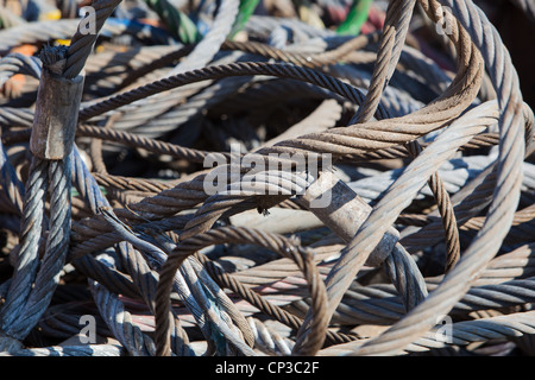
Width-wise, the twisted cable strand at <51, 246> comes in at 0.022 metres.
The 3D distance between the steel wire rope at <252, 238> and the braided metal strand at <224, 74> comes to 0.328 metres.
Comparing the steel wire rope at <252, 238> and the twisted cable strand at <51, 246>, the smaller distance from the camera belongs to the steel wire rope.
